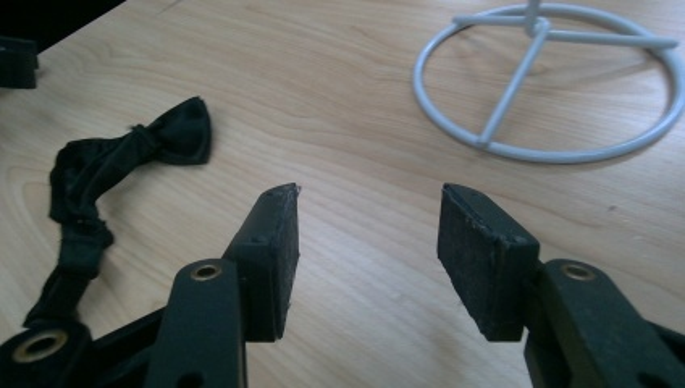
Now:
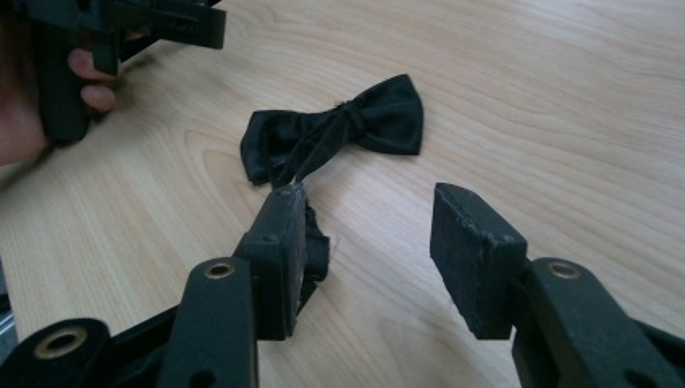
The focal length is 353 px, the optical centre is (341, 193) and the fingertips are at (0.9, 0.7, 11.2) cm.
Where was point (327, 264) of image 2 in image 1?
[98, 263]
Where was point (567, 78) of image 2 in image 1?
[331, 87]
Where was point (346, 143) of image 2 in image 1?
[145, 159]
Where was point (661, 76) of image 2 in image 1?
[393, 80]
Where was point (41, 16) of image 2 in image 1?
out of view
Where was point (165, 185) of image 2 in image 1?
out of view
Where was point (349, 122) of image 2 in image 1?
[143, 141]
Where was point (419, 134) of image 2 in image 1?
[206, 145]
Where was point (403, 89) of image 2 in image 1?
[194, 109]
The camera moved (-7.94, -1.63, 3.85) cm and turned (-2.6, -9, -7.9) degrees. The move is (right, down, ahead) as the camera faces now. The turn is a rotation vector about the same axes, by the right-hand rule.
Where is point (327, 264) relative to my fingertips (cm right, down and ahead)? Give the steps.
Same point in image 1: (98, 263)
Lens distortion: small
Without the rotation = (98, 263) rotated by (2.6, 9, 7.9) degrees = (168, 214)
Disparity in x = 168 - 327 = -159 px
Pixels from centre = 168 - 341 = -173 px
Depth = (focal length * move right - pixels from centre * move ahead) / disparity = (353 * (-7.94) - (-173) * 3.85) / (-159) = (-2802.82 - (-666.05)) / (-159) = -2136.77 / (-159) = 13.4 cm
Right of the camera = (x - centre x) * depth / focal length = (327 - 341) * 13.4 / 353 = -0.5 cm
Down from the camera = (y - centre y) * depth / focal length = (264 - 193) * 13.4 / 353 = 2.7 cm
Offset = (right, down, depth) - fingertips = (-0.5, 2.7, 13.4) - (0.9, 0.7, 11.2) = (-1.4, 2.0, 2.2) cm
Between the fingers? no
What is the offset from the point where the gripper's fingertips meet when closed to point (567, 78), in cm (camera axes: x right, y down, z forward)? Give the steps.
Same point in image 1: (331, 87)
Lens distortion: small
Without the rotation = (331, 87) rotated by (2.6, 9, 7.9) degrees = (403, 71)
Disparity in x = 403 - 567 = -164 px
Pixels from centre = 403 - 341 = 62 px
Depth = (focal length * move right - pixels from centre * move ahead) / disparity = (353 * (-7.94) - 62 * 3.85) / (-164) = (-2802.82 - 238.7) / (-164) = -3041.52 / (-164) = 18.5 cm
Right of the camera ~ 12.0 cm
Down from the camera ~ -6.1 cm
Offset = (right, down, depth) - fingertips = (12.0, -6.1, 18.5) - (0.9, 0.7, 11.2) = (11.1, -6.8, 7.3) cm
Between the fingers? no
